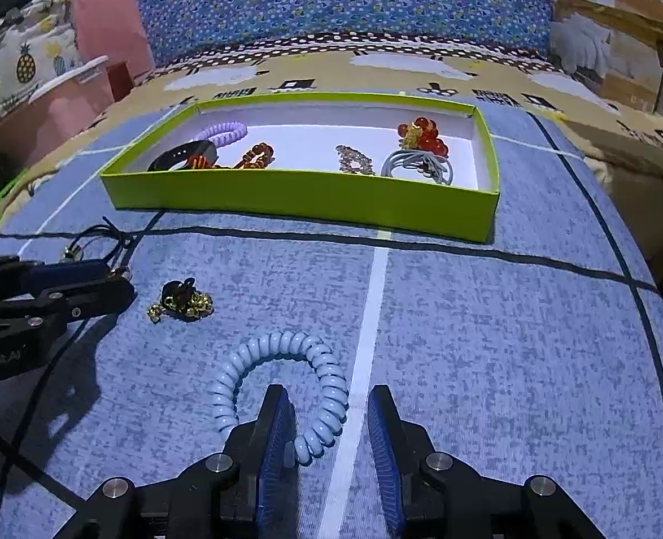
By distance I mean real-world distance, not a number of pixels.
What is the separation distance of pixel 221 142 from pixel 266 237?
152mm

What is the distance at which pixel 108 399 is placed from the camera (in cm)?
12.5

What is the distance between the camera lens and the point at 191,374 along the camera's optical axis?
0.13 m

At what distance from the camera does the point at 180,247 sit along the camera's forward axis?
193 mm

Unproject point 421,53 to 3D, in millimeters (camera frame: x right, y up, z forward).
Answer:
(290, 708, 948)

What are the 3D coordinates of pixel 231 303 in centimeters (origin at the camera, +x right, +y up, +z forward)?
(-4.8, -1.6, 16.1)

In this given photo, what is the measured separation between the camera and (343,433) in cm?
11.4

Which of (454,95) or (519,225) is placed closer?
(519,225)

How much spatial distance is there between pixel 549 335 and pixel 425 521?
0.11m

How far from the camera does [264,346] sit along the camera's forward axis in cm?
13.7

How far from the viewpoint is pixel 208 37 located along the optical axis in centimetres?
116.0

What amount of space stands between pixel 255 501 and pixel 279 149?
263mm

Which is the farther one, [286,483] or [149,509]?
[286,483]

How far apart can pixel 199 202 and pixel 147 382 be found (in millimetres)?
125

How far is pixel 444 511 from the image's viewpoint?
57 millimetres

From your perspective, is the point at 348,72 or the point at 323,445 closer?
the point at 323,445

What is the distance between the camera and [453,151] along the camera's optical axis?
26.0cm

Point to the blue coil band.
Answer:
[328,382]
